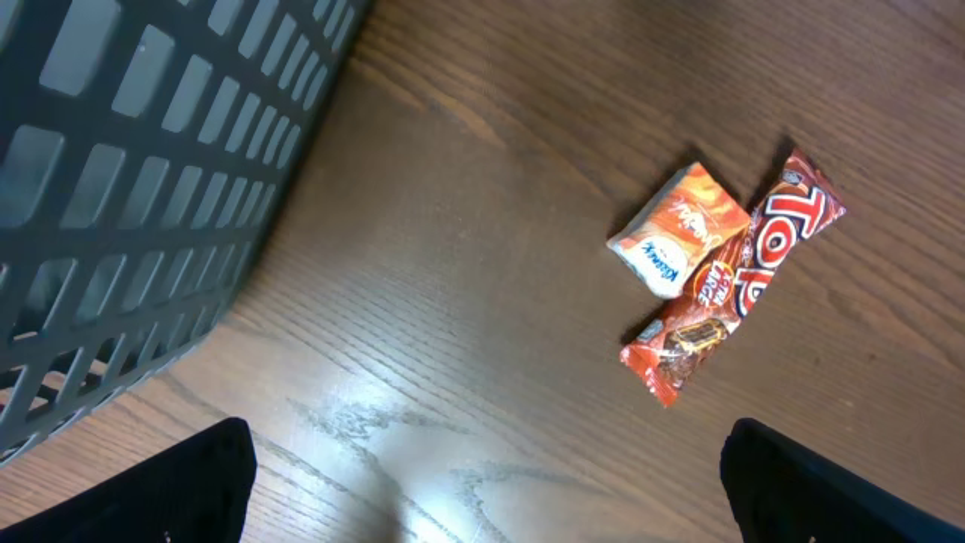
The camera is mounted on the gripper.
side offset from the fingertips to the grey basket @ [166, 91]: left by 0.10 meters
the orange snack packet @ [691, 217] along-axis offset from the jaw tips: 0.21 meters
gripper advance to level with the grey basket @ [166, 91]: 0.09 meters
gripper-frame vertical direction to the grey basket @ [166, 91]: up
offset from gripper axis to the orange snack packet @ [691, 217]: right by 0.13 meters, down by 0.03 meters
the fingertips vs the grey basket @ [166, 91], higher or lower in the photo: lower
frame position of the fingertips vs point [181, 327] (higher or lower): lower
